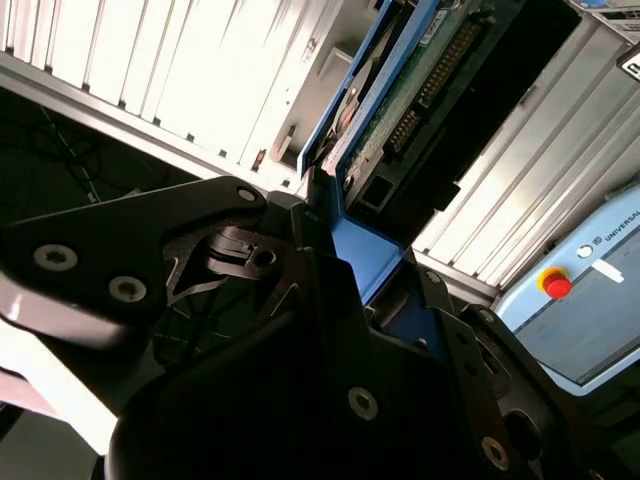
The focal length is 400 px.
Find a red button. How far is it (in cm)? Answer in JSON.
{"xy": [556, 284], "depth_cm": 46.3}
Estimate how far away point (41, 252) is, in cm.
6.6
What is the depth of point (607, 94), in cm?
41.0
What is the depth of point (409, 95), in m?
0.121
